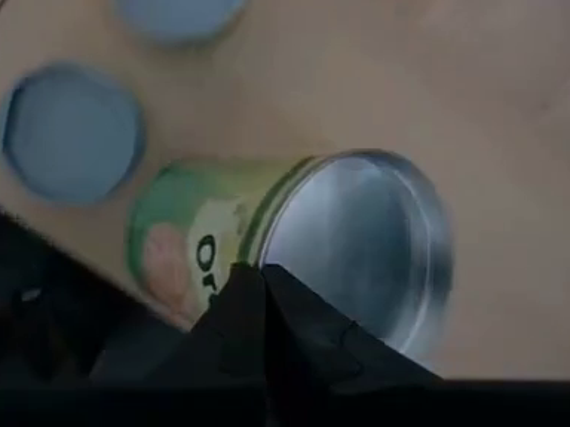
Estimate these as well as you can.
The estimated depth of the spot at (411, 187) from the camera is 5.0 inches.
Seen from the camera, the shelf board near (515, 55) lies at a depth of 11.8 inches.
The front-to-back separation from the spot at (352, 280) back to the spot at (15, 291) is 4.9 inches.
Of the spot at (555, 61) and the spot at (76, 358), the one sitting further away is the spot at (555, 61).
